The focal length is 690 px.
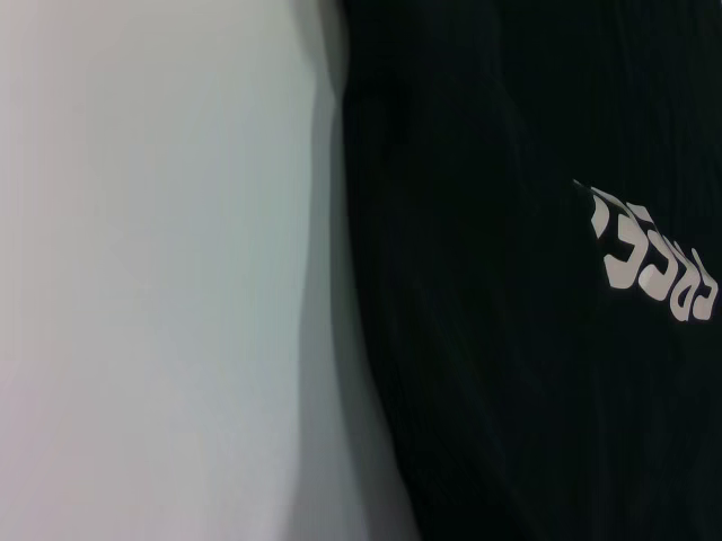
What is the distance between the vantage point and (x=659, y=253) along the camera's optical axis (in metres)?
0.34

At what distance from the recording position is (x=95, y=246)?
0.15 metres

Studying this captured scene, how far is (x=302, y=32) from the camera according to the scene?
211mm

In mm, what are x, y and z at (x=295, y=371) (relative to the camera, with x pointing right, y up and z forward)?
(-15, -25, 180)

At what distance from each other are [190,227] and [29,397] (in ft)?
0.17

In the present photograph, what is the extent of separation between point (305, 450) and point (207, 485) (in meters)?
0.03

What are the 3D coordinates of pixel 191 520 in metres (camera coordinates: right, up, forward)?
(-0.035, -0.053, 0.150)

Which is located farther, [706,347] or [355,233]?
[706,347]

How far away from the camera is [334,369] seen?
190mm

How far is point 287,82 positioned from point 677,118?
33.8 cm

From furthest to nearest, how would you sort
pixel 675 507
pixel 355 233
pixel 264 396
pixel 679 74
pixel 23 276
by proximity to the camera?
pixel 679 74 → pixel 675 507 → pixel 355 233 → pixel 264 396 → pixel 23 276

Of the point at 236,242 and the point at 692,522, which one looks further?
the point at 692,522

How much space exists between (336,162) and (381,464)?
0.09 m

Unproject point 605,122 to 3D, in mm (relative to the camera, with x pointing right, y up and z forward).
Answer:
(134, 81, 369)

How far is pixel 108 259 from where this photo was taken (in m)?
0.15

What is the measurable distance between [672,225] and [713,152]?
4.65 inches

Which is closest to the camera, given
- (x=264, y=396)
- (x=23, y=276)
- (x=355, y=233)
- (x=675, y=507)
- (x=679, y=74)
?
(x=23, y=276)

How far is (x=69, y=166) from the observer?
0.481ft

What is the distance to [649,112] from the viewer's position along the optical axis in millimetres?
412

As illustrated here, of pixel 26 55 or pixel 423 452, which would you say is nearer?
pixel 26 55

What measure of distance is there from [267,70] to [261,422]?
9.8 centimetres

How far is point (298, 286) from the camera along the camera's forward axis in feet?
0.61

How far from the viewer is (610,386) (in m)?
0.29
